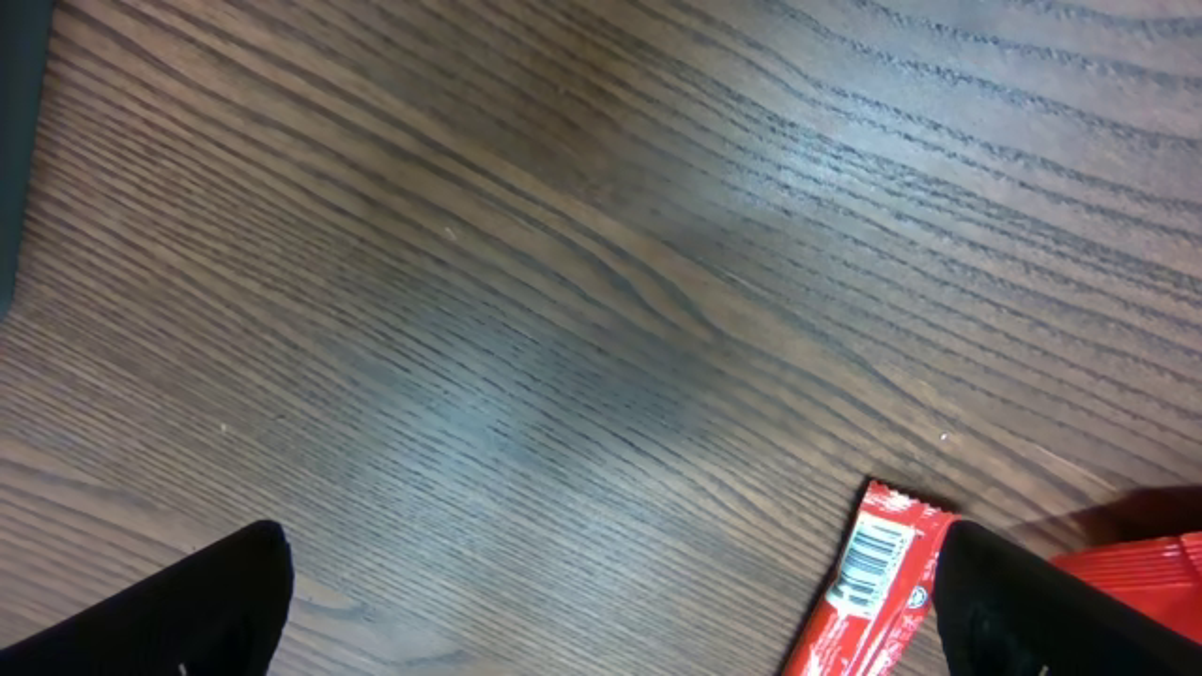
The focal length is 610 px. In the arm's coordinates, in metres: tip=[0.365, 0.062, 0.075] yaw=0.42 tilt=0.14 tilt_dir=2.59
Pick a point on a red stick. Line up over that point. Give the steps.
Red stick: at (874, 583)
Where the gripper would land: (623, 362)
Error right in the image: about 0.080 m
Error up in the image: about -0.071 m
Image right, in the arm's axes = (cos(yaw), sin(yaw)) = (cos(0.42), sin(0.42)) = (0.913, 0.408)
Image up, in the arm's axes = (-sin(yaw), cos(yaw)) = (-0.408, 0.913)
Move = error right * image right + error up * image up = 0.080 * (0.913, 0.408) + (-0.071) * (-0.408, 0.913) = (0.102, -0.032) m
Goal = tip + move = (0.365, 0.062) + (0.102, -0.032) = (0.467, 0.030) m
Length of the move = sqrt(0.102^2 + (-0.032)^2) = 0.107 m
Already lined up (within 0.02 m)? 0.107 >= 0.02, so no
